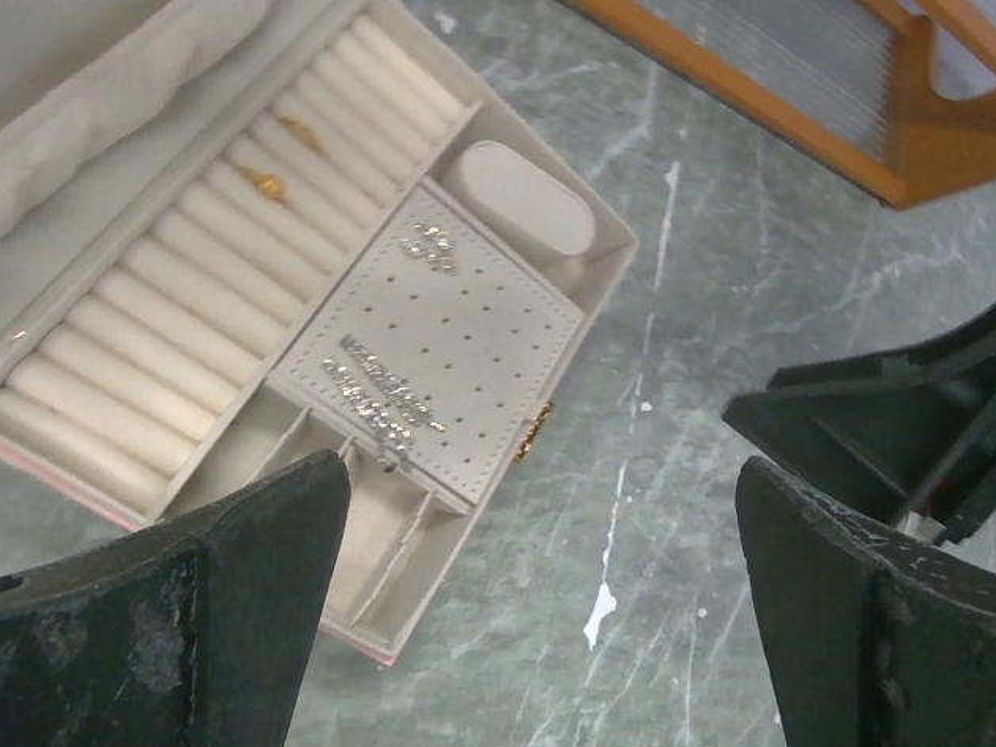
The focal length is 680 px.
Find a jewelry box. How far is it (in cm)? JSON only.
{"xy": [315, 276], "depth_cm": 27.0}
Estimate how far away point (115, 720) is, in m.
0.07
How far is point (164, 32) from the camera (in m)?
0.21
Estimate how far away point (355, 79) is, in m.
0.29
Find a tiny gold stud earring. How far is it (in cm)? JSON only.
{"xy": [297, 126], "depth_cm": 27.5}
